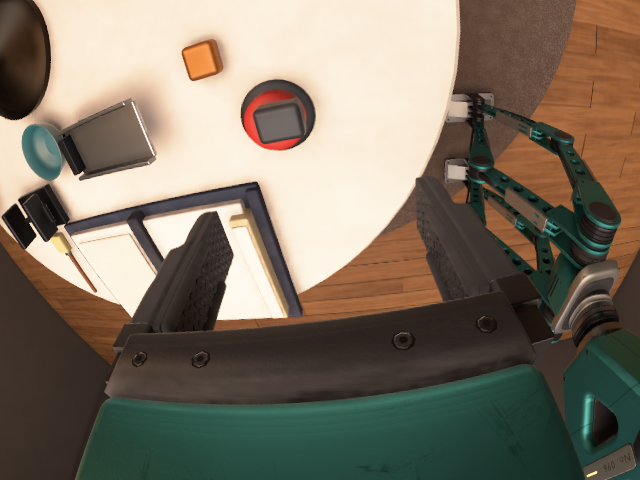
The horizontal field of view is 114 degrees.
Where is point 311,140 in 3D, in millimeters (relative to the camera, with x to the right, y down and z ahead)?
(-13, -148, 460)

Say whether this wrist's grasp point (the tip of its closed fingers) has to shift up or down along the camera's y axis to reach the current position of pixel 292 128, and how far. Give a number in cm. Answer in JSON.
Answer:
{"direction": "up", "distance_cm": 12.5}

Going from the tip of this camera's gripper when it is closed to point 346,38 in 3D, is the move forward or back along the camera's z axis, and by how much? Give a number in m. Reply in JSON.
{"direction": "forward", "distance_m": 0.208}

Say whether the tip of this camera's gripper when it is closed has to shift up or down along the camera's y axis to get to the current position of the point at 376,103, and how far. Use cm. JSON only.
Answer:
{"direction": "up", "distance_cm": 18.1}

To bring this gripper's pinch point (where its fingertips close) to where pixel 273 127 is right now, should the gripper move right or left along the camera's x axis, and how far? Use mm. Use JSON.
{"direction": "left", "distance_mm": 56}

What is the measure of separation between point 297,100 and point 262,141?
6.8 centimetres

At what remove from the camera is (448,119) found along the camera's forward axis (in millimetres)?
1105

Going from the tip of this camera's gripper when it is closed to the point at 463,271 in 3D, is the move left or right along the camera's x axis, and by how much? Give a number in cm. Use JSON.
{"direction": "right", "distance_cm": 4.3}

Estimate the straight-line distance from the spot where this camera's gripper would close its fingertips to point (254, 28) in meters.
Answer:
0.347

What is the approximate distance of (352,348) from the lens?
6.0cm

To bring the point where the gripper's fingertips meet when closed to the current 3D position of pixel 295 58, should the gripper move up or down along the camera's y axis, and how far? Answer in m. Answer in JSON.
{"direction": "up", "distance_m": 0.233}

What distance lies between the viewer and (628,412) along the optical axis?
0.843 ft

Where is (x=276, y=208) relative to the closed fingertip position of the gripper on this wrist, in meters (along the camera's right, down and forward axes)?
(-0.073, -0.043, 0.389)

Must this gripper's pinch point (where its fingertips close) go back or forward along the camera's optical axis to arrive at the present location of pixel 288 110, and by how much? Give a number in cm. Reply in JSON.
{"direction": "forward", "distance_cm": 20.5}

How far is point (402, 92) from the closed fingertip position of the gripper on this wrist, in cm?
33.9

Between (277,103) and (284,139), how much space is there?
4.6 cm

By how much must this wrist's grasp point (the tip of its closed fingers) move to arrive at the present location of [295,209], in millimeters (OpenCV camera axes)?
(-41, -41, 389)

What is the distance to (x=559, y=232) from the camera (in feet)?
1.841

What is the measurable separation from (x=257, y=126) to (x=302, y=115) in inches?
2.24

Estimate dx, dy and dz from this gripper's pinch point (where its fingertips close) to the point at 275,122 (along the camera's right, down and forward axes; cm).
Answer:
(-5.3, -13.2, 21.5)
